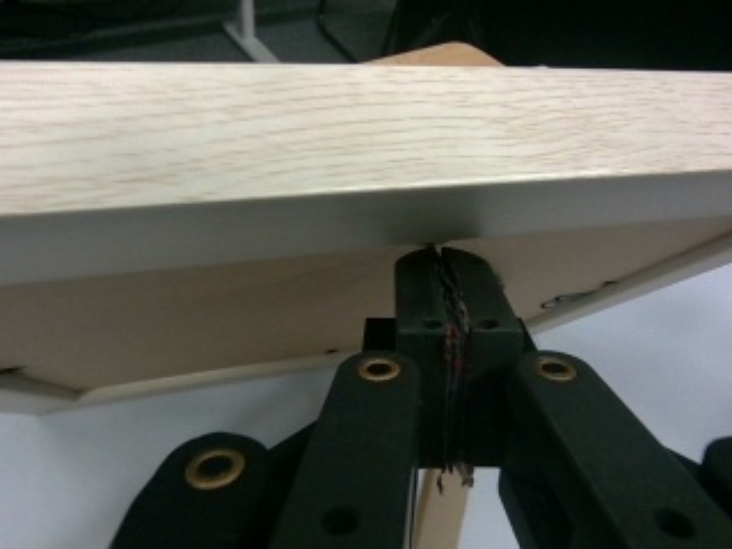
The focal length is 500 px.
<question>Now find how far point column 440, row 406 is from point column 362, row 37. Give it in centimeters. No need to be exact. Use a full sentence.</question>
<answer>A straight line from point column 362, row 37 to point column 440, row 406 would be 188 cm long.</answer>
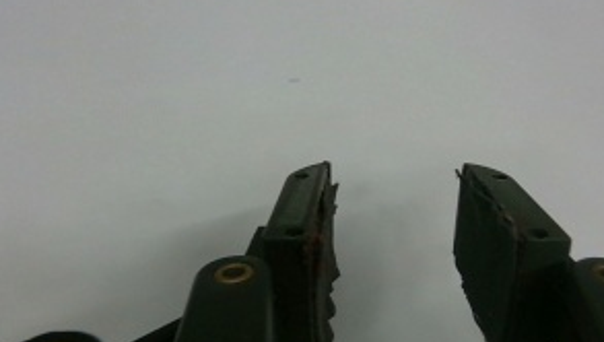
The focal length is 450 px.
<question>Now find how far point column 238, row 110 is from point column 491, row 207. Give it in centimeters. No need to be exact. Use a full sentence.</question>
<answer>A straight line from point column 491, row 207 to point column 238, row 110 would be 11 cm long.</answer>
